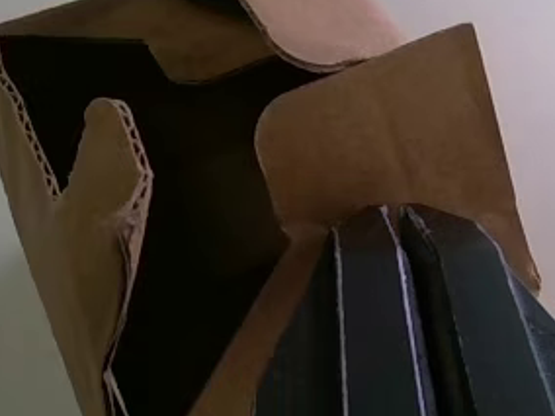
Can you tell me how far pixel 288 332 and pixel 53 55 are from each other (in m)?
0.084

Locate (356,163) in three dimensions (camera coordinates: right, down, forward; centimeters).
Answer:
(1.1, -0.6, 10.4)

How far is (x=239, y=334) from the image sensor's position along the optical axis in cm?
9.9

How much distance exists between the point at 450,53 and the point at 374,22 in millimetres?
16

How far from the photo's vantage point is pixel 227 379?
0.097 meters

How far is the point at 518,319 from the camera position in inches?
2.71

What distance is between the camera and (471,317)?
0.069 m

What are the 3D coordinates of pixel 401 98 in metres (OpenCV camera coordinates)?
(0.017, -0.015, 0.103)

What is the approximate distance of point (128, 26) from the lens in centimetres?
14.2

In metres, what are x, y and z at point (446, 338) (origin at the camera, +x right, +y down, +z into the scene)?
(0.015, 0.012, 0.067)

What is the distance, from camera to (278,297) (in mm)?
102

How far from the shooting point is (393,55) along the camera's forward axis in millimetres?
103

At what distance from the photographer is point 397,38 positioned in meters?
0.114

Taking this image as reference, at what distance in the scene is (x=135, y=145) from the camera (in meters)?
0.089
